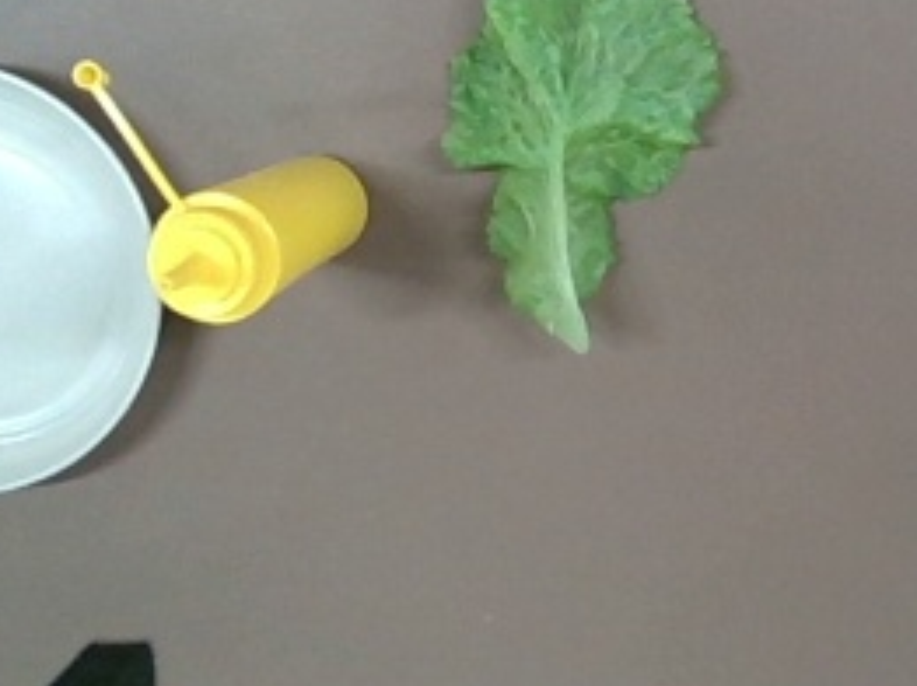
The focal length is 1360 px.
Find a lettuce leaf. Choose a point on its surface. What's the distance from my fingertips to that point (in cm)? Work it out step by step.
Where the fingertips would meet: pixel (567, 684), depth ≈ 16.4 cm
Lettuce leaf: pixel (589, 82), depth ≈ 58.9 cm
Ahead = object depth − fingertip depth = 58.9 − 16.4 = 42.5 cm
Right of the fingertips ≈ -1.8 cm
Down from the fingertips ≈ -10.7 cm
Straight-line distance = √(ahead² + right² + down²) = √(42.5² + (-1.8)² + (-10.7)²) = 43.9 cm
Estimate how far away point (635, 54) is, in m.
0.592
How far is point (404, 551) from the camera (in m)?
0.636
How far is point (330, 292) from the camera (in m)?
0.623
